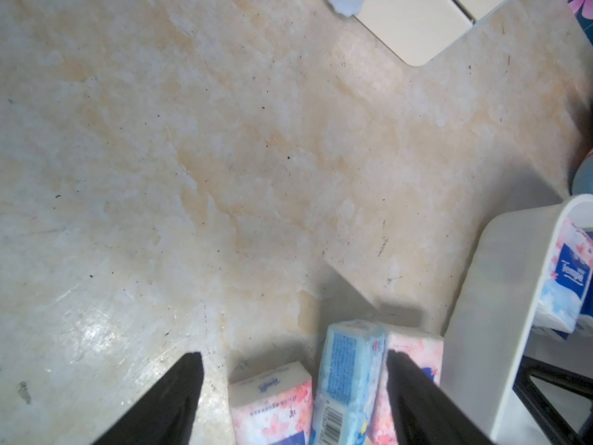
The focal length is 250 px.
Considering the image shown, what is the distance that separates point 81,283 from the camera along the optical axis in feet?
0.477

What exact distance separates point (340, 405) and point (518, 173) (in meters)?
0.287

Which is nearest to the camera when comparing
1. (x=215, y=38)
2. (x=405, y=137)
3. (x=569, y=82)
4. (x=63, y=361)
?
(x=63, y=361)

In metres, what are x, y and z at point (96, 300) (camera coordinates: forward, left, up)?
(0.147, 0.117, -0.043)

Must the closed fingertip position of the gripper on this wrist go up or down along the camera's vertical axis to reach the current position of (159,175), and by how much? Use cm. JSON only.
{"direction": "up", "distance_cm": 7.9}

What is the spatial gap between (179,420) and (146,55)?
18.8 cm

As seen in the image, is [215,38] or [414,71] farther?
[414,71]

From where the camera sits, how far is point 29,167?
14.1cm

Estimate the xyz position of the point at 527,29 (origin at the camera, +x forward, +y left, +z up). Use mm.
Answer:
(279, -262, 205)

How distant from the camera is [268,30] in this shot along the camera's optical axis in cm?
18.6

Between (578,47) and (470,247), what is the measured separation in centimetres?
30.4

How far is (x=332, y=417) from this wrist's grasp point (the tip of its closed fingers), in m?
0.083

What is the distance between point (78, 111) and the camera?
14.9 cm

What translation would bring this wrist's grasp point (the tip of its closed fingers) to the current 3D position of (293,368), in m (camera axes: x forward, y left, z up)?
(0.078, 0.004, -0.045)

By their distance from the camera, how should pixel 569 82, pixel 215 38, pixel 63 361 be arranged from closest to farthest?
pixel 63 361 < pixel 215 38 < pixel 569 82

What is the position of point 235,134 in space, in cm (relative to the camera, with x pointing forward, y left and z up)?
(17.6, 4.3, 5.8)

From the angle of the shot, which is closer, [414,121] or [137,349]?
[137,349]

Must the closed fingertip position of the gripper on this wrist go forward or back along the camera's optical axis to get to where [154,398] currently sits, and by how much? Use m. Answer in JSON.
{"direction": "back", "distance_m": 0.024}

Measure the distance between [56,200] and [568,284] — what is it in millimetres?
346

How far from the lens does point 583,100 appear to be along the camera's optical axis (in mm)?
307

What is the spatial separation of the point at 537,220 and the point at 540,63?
0.216 m

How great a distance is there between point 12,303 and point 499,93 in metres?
0.424

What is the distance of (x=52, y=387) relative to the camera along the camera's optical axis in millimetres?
140

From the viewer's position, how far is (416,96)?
0.226 metres

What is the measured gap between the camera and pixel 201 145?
16.8cm

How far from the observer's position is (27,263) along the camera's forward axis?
13.9 cm
